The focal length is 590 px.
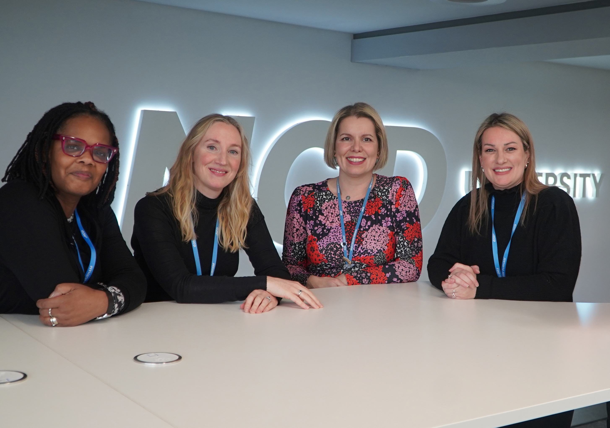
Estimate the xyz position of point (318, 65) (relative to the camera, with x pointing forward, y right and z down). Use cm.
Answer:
(591, 13, -149)

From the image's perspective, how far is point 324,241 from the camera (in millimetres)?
3078

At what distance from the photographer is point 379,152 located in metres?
3.23

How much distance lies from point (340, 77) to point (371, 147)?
3133 millimetres

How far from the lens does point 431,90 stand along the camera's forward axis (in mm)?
6746

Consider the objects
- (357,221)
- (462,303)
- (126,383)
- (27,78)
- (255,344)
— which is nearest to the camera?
(126,383)

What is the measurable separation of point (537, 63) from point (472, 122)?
1.45 meters

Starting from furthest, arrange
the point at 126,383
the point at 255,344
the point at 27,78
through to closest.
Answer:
the point at 27,78 → the point at 255,344 → the point at 126,383

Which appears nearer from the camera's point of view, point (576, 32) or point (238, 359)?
point (238, 359)

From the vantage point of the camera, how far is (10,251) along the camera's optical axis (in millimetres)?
1854

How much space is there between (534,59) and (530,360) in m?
4.22

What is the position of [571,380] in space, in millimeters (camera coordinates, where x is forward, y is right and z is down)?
(1483, 672, 420)

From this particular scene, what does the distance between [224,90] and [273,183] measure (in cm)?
98

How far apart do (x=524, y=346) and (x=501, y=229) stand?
106cm

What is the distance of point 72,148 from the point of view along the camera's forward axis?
2.03m

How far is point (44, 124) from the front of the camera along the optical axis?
2.03m

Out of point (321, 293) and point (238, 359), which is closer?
point (238, 359)

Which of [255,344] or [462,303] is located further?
[462,303]

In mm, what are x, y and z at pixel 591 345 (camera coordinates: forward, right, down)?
(1817, 882, 405)

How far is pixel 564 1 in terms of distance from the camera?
14.4 feet

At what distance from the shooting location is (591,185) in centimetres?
826

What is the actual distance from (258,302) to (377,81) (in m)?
4.59

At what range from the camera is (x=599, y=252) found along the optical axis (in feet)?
27.3
